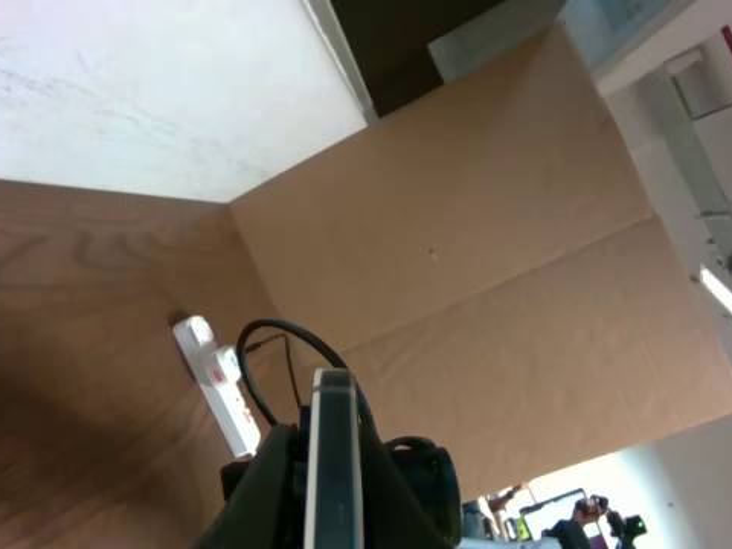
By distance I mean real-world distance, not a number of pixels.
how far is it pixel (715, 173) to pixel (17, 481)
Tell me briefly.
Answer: The estimated distance from pixel (17, 481) to pixel (715, 173) is 339.4 centimetres.
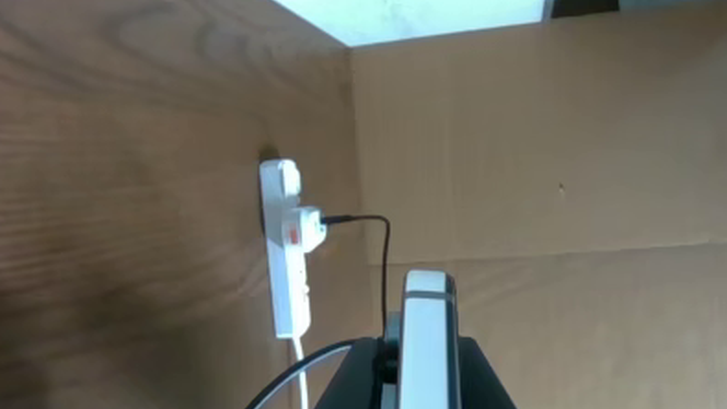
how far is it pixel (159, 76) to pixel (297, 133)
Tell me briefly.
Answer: The estimated distance from pixel (297, 133) to pixel (159, 76) is 31.8 centimetres.
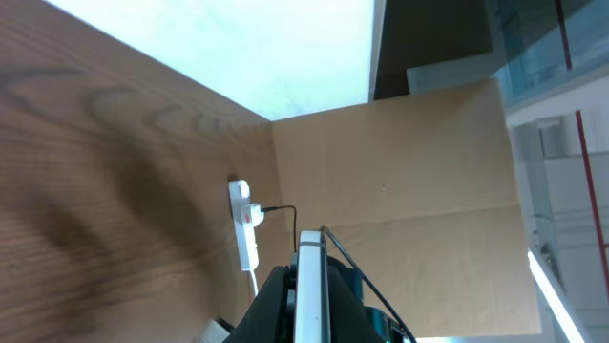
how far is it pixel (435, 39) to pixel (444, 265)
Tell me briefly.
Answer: The estimated distance from pixel (444, 265) to pixel (435, 39) is 72.4 centimetres.
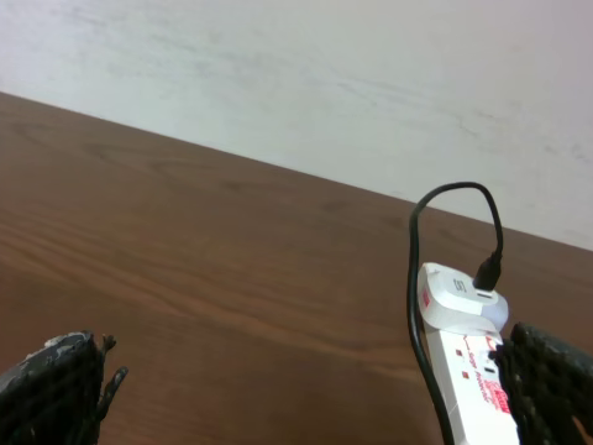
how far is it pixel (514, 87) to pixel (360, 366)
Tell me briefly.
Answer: The estimated distance from pixel (360, 366) to pixel (514, 87) is 43.3 centimetres.
